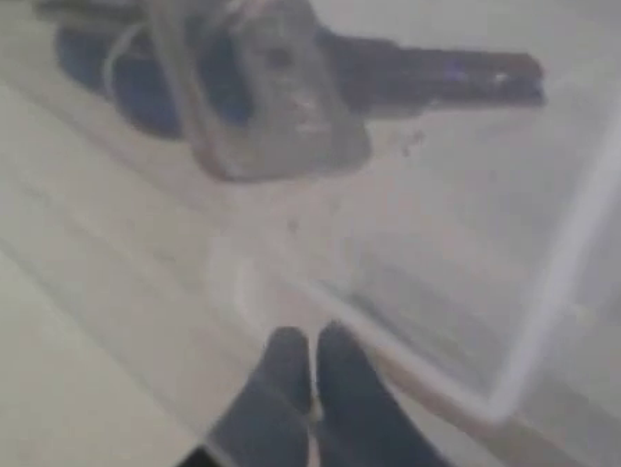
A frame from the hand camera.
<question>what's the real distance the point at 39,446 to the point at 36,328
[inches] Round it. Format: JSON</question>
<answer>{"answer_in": 2}</answer>
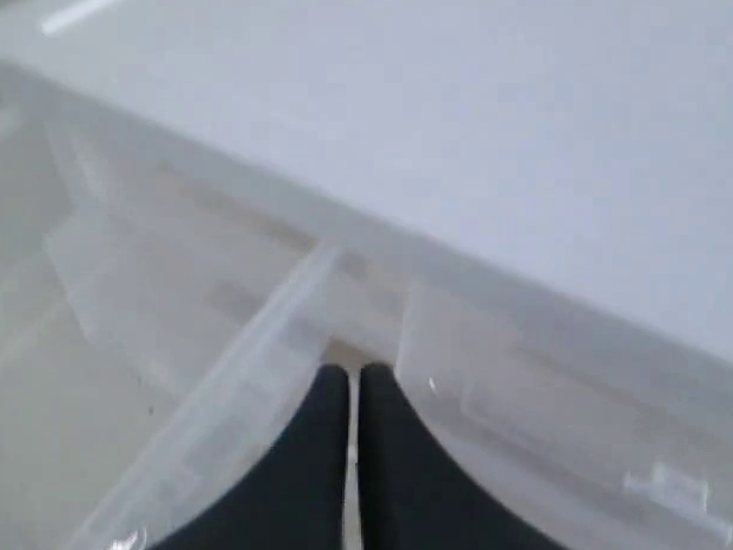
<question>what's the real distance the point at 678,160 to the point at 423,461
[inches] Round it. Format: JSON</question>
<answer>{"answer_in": 6}</answer>
